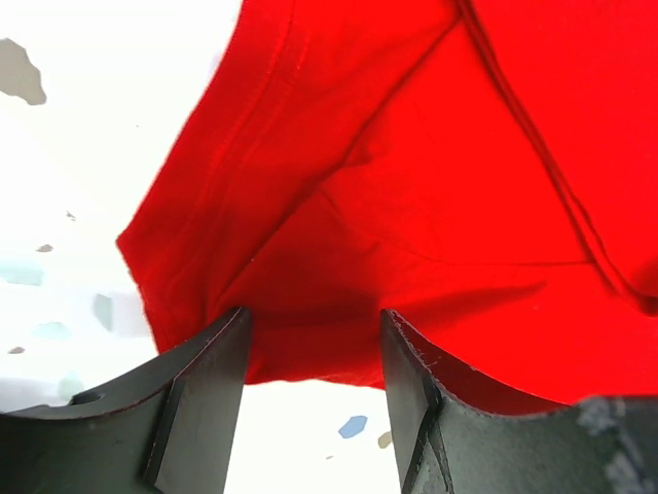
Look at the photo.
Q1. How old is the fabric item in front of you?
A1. I can't tell from the photo.

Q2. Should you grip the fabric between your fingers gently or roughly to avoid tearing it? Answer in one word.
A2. Gently

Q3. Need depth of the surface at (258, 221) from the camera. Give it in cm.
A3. about 14.1 cm

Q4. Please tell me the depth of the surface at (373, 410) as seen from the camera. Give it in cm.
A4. about 18.4 cm

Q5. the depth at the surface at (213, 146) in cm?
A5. about 12.6 cm

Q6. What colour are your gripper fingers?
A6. My gripper fingers are dark grey.

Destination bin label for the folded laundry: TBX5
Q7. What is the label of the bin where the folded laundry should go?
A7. It's TBX5.

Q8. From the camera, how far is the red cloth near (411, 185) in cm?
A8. about 14.5 cm

